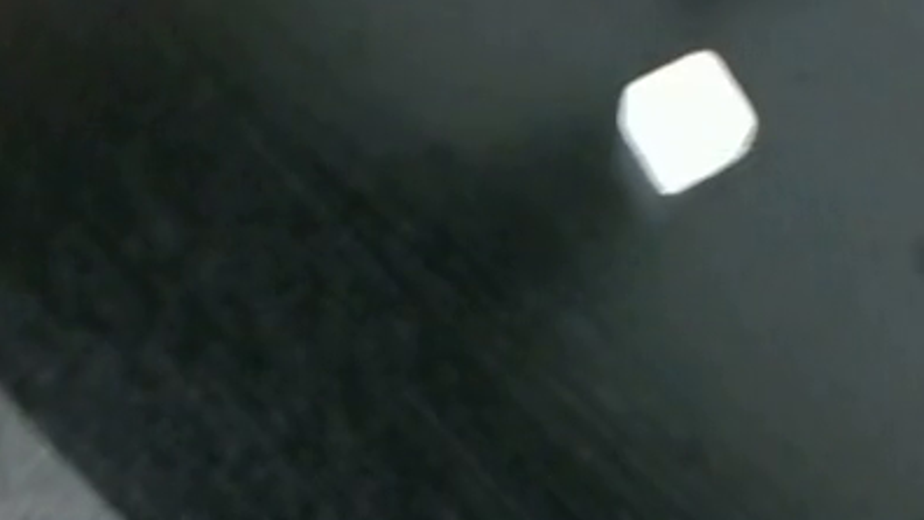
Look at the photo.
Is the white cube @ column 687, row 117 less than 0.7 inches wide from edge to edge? no
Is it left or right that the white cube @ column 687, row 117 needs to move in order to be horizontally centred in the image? left
